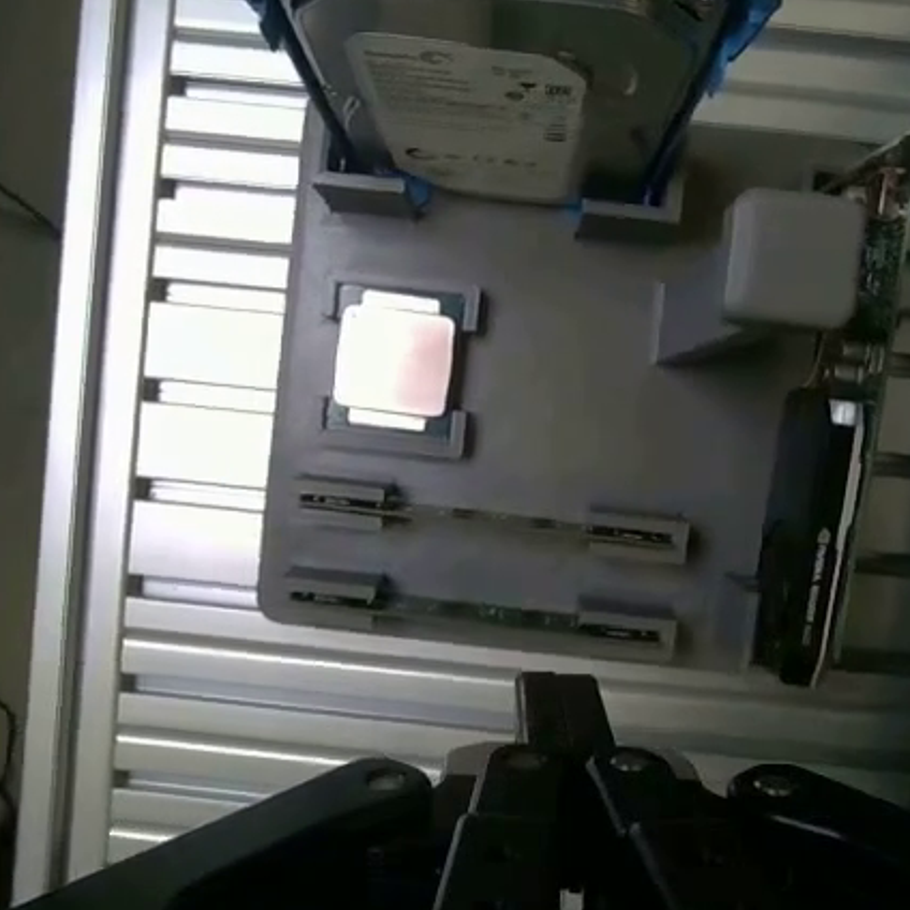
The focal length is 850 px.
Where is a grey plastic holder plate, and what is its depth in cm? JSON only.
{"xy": [584, 428], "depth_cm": 32.4}
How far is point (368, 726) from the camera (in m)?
0.342
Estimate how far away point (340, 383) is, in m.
0.312
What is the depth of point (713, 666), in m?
0.329
